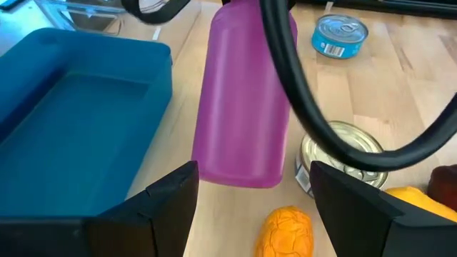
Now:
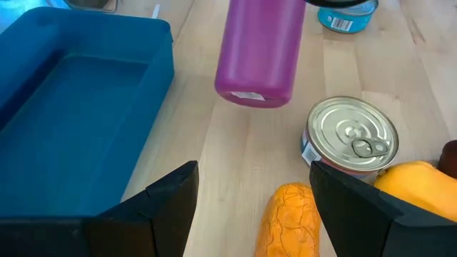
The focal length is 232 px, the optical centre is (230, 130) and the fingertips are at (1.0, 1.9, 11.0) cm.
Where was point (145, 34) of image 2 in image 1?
[146, 57]
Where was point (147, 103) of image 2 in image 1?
[146, 121]
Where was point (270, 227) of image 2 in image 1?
[264, 252]
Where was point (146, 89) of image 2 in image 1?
[145, 109]
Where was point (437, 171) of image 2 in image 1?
[426, 197]
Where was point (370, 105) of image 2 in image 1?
[362, 130]
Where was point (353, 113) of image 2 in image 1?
[345, 137]
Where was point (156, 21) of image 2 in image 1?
[158, 44]
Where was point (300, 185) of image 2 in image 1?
[294, 210]
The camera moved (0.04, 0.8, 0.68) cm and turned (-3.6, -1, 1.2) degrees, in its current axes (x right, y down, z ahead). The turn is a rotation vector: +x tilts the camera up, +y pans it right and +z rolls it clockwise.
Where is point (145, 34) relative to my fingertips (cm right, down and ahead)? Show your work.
Match in image 1: (146, 57)
Lens distortion: small
Corrected for the turn = (146, 57) rotated by (3.6, 1, -1.2) degrees = (147, 43)
Shift in y = 43 - 34 = 9 px, too small to triangulate
Depth ≈ 29.8 cm
Right of the camera ≈ -11.1 cm
Down from the camera ≈ -12.5 cm
Offset = (right, down, depth) - fingertips = (-11.1, -12.5, 29.8) - (1.0, 1.9, 11.0) = (-12.1, -14.4, 18.8) cm
Would the fingertips close on that exact spot? no
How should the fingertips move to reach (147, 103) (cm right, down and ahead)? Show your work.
Match in image 1: (146, 121)
Lens distortion: small
Corrected for the turn = (146, 121) rotated by (3.6, 1, -1.2) degrees = (150, 108)
Shift in y = 108 - 103 = 5 px, too small to triangulate
Depth ≈ 25.0 cm
Right of the camera = (x - centre x) × depth / focal length = (147 - 230) × 25.0 / 232 = -8.9 cm
Down from the camera = (y - centre y) × depth / focal length = (103 - 130) × 25.0 / 232 = -2.9 cm
Offset = (right, down, depth) - fingertips = (-8.9, -2.9, 25.0) - (1.0, 1.9, 11.0) = (-9.9, -4.8, 14.0) cm
Would the fingertips close on that exact spot? no
